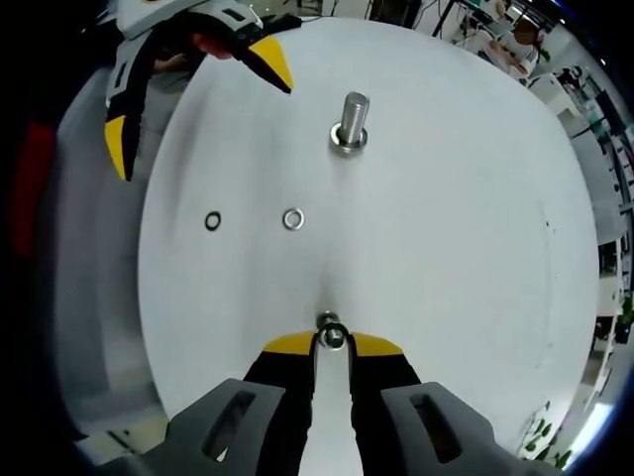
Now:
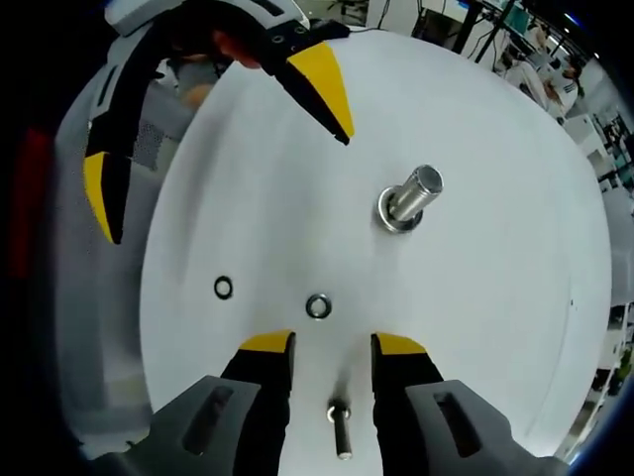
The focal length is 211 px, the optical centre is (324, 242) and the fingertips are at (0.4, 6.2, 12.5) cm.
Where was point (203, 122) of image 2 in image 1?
[186, 106]
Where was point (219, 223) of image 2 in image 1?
[206, 173]
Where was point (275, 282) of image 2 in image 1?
[255, 206]
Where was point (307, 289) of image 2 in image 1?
[281, 206]
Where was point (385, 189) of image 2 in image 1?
[335, 125]
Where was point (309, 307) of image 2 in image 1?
[284, 220]
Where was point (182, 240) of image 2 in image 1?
[173, 199]
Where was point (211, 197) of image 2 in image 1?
[196, 159]
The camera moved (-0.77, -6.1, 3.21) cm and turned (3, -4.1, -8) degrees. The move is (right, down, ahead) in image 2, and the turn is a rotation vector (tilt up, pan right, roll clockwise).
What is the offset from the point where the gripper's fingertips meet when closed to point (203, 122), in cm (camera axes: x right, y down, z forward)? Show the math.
Match in image 1: (186, 106)
Lens distortion: too large to triangulate
Depth by eye ~ 19.1 cm
Right of the camera ~ -14.5 cm
Down from the camera ~ -14.4 cm
Offset = (right, down, depth) - fingertips = (-14.5, -14.4, 19.1) - (0.4, 6.2, 12.5) = (-14.9, -20.6, 6.6) cm
Between the fingers? no
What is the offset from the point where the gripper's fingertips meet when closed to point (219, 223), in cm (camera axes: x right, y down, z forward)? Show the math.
Match in image 1: (206, 173)
Lens distortion: too large to triangulate
Depth by eye ~ 16.6 cm
Right of the camera ~ -9.1 cm
Down from the camera ~ -1.6 cm
Offset = (right, down, depth) - fingertips = (-9.1, -1.6, 16.6) - (0.4, 6.2, 12.5) = (-9.5, -7.8, 4.1) cm
Between the fingers? no
